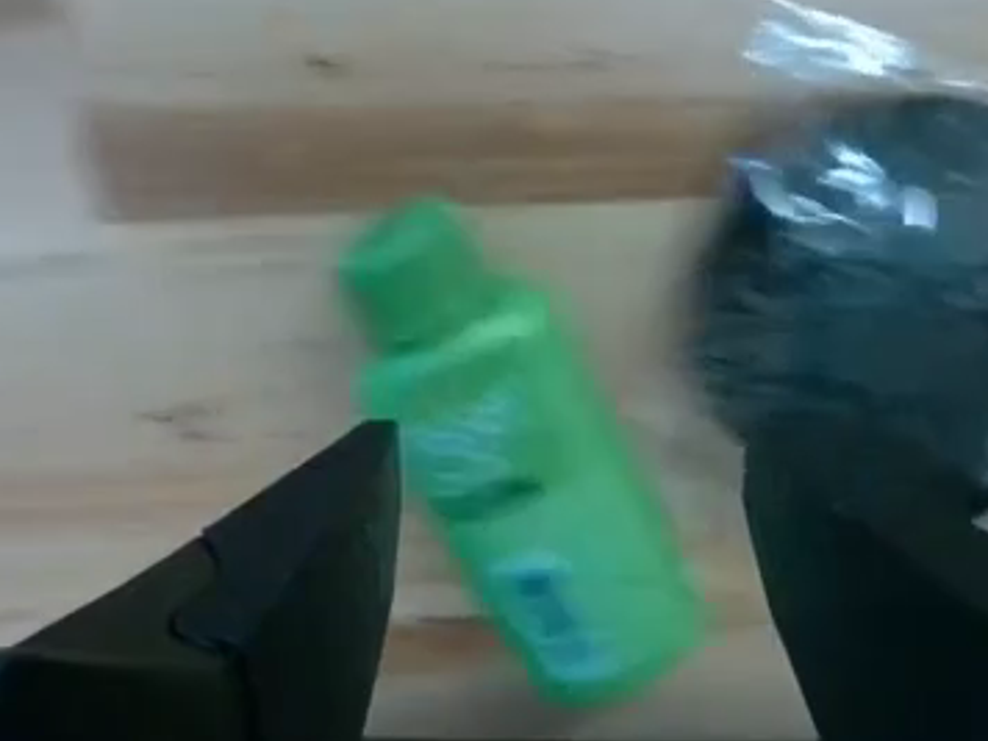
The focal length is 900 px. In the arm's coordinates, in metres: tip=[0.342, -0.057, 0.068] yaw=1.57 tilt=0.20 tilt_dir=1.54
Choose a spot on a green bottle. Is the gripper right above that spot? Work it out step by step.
Green bottle: pixel (534, 492)
Where the gripper would land: (507, 352)
Gap right in the image ≈ 0.004 m
Gap up in the image ≈ -0.025 m
Image right, in the arm's axes = (cos(yaw), sin(yaw)) = (cos(1.57), sin(1.57)) = (0.001, 1.000)
Image up, in the arm's axes = (-sin(yaw), cos(yaw)) = (-1.000, 0.001)
Move = gap right × image right + gap up × image up = 0.004 × (0.001, 1.000) + (-0.025) × (-1.000, 0.001) = (0.025, 0.004) m
Goal = tip + move = (0.342, -0.057) + (0.025, 0.004) = (0.367, -0.053) m
Length of the move = √(0.025² + 0.004²) = 0.025 m
Lined up (within 0.02 m)? 0.025 ≥ 0.02, so no
